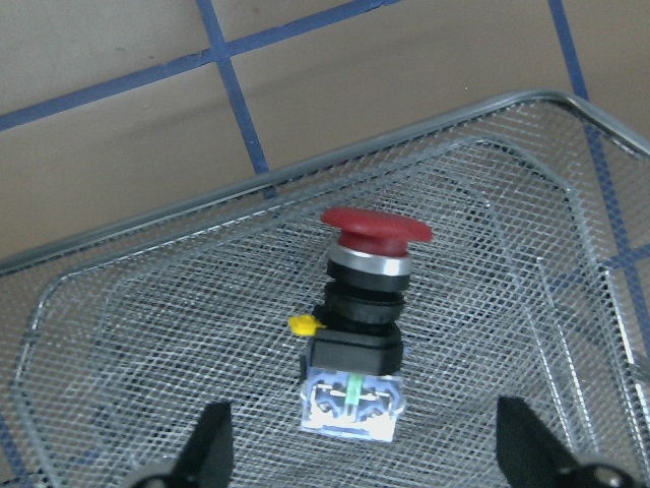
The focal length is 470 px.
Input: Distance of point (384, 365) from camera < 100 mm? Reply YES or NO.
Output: NO
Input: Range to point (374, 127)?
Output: 333 mm
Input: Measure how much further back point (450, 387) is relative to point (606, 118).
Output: 107 mm
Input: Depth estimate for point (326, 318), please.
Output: 196 mm
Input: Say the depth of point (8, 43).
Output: 315 mm
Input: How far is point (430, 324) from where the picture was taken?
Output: 274 mm
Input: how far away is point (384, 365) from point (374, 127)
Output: 194 mm
